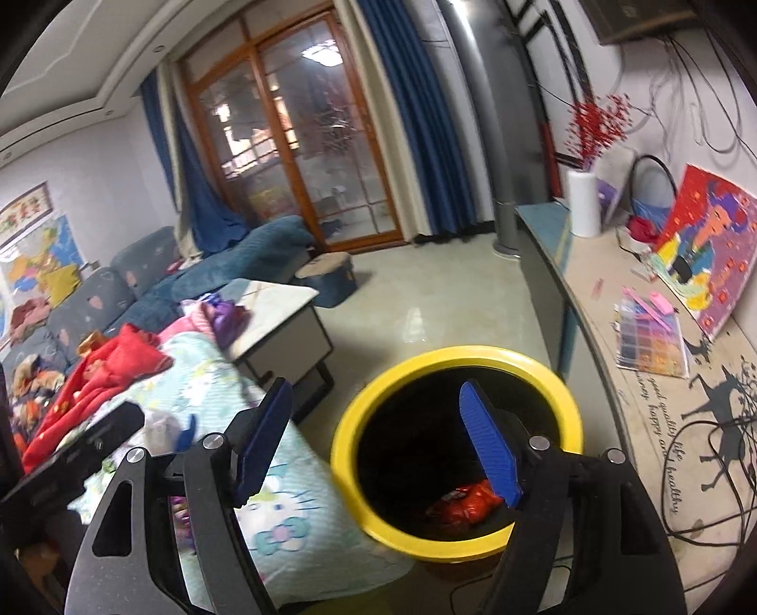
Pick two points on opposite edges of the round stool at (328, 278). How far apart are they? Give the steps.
Real span ≈ 33.6 cm
Opposite edges: (313, 258), (345, 300)
Span in pixels = √((345 − 313)² + (300 − 258)²) = 53 px
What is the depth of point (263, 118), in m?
2.030
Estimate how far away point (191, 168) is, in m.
2.065
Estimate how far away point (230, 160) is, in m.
2.320
